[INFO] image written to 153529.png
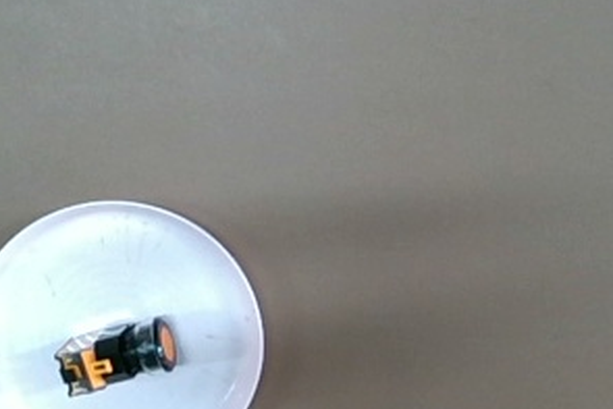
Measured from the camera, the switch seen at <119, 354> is four hundred eighty-six millimetres away.
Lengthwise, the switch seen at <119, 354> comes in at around seventy-two millimetres.
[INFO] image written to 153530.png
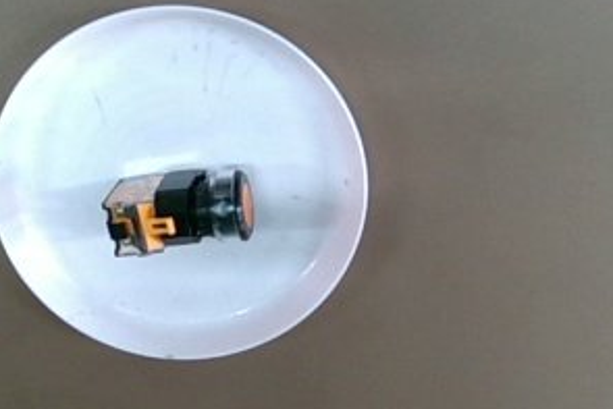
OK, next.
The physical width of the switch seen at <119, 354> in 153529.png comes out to thirty-three millimetres.
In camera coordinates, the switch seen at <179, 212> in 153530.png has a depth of three hundred seventy-five millimetres.
